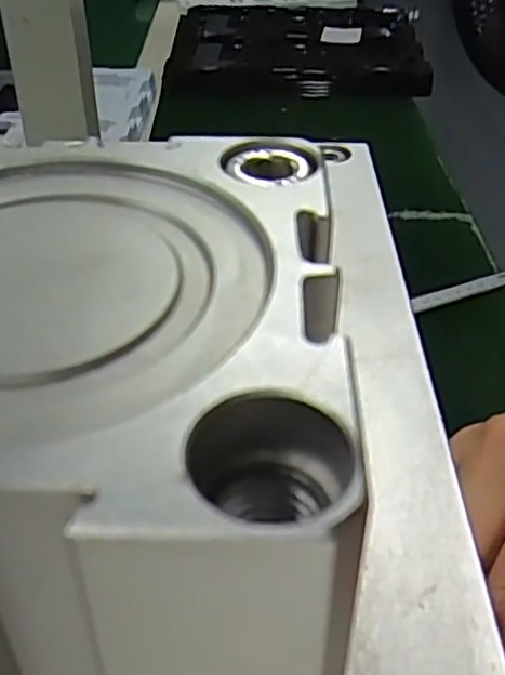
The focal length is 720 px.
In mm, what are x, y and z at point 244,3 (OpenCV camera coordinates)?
(-12, -516, 1080)

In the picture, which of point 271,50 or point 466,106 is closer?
point 466,106

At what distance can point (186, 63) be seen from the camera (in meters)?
0.848

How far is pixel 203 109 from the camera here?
87.7 cm

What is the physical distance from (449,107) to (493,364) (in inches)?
17.09

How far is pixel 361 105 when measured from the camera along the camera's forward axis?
83.0cm

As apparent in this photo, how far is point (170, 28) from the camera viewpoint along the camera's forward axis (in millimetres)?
1080

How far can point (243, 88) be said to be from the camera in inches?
33.27

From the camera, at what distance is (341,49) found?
2.909 ft

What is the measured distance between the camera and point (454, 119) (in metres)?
0.775

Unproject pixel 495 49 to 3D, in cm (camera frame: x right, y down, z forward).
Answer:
(20.5, -24.2, 58.8)

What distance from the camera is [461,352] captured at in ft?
1.591

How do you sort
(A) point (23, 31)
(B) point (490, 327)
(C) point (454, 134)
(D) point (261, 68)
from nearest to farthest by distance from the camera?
(A) point (23, 31) → (B) point (490, 327) → (C) point (454, 134) → (D) point (261, 68)

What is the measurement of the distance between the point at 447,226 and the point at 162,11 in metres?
0.707

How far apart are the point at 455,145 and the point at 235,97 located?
27.8 centimetres

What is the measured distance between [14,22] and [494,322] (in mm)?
368

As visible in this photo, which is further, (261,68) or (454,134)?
(261,68)

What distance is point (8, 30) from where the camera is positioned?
0.410 m

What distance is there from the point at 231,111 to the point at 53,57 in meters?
0.475

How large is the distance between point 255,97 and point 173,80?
100 millimetres

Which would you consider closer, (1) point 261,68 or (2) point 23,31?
(2) point 23,31

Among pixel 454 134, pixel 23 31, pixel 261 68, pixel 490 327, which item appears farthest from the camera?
pixel 261 68

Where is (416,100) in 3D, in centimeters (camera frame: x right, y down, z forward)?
(19.3, -27.8, 82.6)
